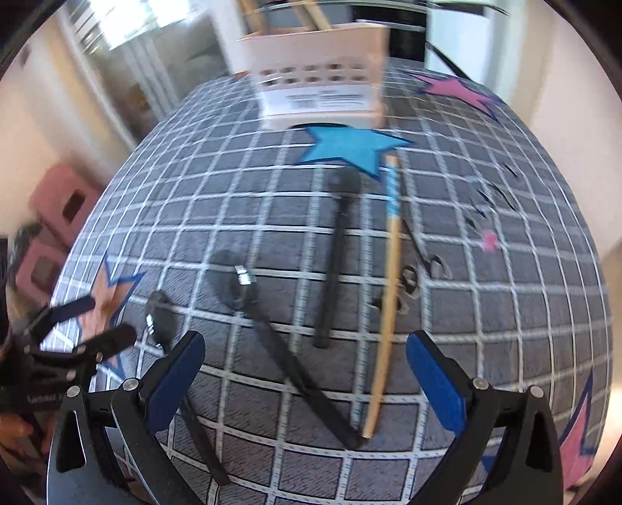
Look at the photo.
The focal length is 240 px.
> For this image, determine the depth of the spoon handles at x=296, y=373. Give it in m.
~0.137 metres
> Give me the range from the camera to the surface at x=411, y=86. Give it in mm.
~307 millimetres
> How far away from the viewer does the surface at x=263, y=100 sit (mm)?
~233 millimetres
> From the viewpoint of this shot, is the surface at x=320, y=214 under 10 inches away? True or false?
True
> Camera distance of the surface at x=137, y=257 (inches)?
~8.0 inches
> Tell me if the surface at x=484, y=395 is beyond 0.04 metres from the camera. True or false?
True
